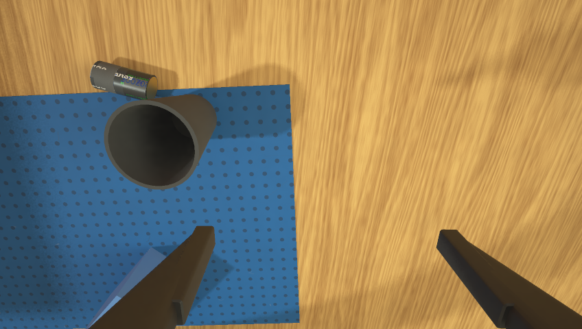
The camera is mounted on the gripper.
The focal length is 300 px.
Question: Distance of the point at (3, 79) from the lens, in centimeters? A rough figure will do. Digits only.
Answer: 30

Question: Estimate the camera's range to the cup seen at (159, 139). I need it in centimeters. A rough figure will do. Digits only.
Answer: 28

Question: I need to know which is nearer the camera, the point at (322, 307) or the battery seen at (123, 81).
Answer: battery seen at (123, 81)

